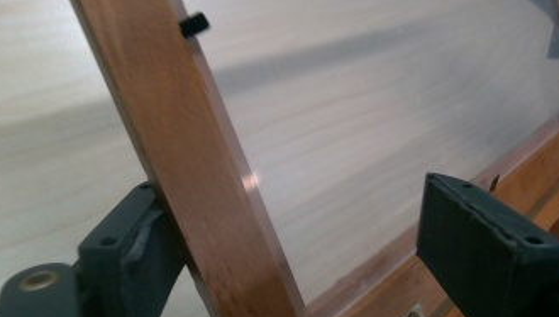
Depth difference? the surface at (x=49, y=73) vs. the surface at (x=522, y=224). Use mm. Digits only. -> 105
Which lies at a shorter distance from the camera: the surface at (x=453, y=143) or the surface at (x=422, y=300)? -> surface at (x=422, y=300)
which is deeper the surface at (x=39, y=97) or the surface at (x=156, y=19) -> surface at (x=39, y=97)
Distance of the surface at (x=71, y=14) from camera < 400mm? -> yes
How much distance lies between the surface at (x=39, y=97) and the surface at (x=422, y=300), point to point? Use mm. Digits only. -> 178
